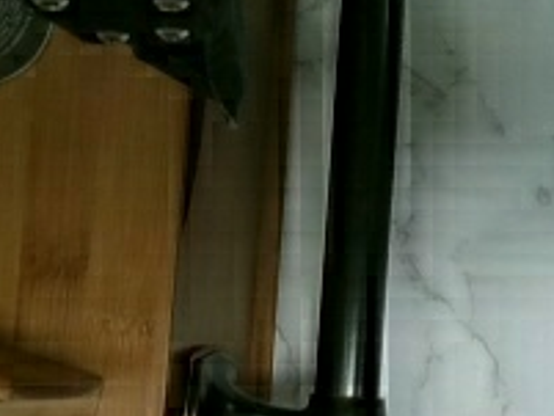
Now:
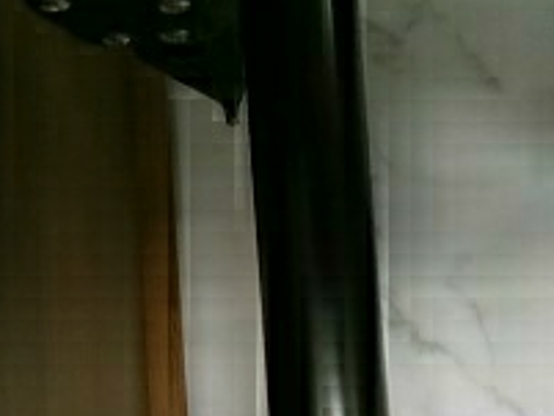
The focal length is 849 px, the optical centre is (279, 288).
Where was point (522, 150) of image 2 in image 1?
[512, 176]
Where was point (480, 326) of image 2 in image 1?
[468, 287]
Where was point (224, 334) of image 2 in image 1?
[303, 272]
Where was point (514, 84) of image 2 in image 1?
[513, 132]
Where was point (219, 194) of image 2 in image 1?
[312, 181]
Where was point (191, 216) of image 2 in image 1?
[292, 193]
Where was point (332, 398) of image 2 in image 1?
[356, 300]
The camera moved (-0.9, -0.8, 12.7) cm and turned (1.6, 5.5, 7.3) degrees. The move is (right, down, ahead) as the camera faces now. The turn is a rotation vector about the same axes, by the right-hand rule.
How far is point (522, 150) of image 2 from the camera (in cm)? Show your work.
Match in image 1: (512, 176)
Lens distortion: small
With the camera's turn undone = (512, 176) rotated by (-1.6, -5.5, -7.3) degrees = (412, 179)
Disparity in x = 412 - 522 = -110 px
Pixels from centre = 412 - 279 = 133 px
Depth = (focal length * move right - pixels from centre * move ahead) / disparity = (849 * (-0.9) - 133 * 12.7) / (-110) = (-764.1 - 1689.1) / (-110) = -2453.2 / (-110) = 22.3 cm
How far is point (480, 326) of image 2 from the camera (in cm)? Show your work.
Match in image 1: (468, 287)
Lens distortion: small
With the camera's turn undone = (468, 287) rotated by (-1.6, -5.5, -7.3) degrees = (384, 292)
Disparity in x = 384 - 480 = -96 px
Pixels from centre = 384 - 279 = 105 px
Depth = (focal length * move right - pixels from centre * move ahead) / disparity = (849 * (-0.9) - 105 * 12.7) / (-96) = (-764.1 - 1333.5) / (-96) = -2097.6 / (-96) = 21.8 cm
